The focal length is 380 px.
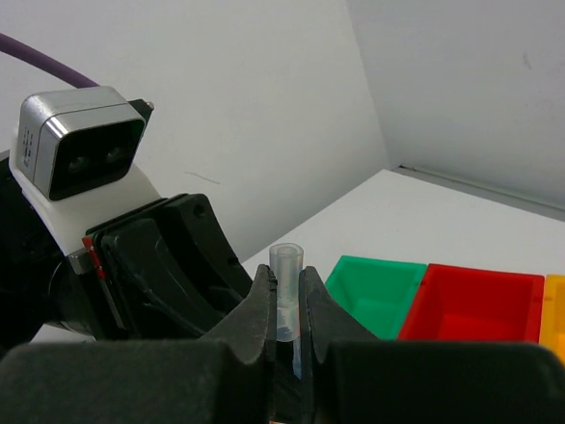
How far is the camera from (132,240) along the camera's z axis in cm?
16.2

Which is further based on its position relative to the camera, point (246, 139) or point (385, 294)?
point (246, 139)

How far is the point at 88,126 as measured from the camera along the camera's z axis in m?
0.147

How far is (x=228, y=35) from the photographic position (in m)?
0.716

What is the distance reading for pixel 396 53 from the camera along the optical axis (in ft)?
2.475

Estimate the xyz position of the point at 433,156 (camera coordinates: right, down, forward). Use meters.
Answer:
(0.330, -0.121, 0.817)

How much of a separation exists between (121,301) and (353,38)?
0.817m

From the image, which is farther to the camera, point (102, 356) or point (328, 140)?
point (328, 140)

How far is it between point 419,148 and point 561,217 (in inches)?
13.76

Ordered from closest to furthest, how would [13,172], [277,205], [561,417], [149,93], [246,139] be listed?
[561,417] → [13,172] → [149,93] → [246,139] → [277,205]

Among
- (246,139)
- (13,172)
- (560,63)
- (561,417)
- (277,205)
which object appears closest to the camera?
(561,417)

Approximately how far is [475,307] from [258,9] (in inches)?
25.19

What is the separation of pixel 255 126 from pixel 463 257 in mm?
473

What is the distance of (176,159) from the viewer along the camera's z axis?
2.430 ft

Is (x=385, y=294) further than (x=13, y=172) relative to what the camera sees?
Yes

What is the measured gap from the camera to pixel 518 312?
39.8cm

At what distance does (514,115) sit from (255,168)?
48.9cm

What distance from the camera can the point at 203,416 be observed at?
0.108 ft

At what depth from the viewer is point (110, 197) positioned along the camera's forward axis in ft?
0.605

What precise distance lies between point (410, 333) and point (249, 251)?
53.4cm

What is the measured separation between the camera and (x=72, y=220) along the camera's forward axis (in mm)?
170

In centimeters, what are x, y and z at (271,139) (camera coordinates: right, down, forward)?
(-2.3, -15.5, 81.5)

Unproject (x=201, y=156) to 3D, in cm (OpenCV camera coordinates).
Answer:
(-16.1, -11.0, 75.9)
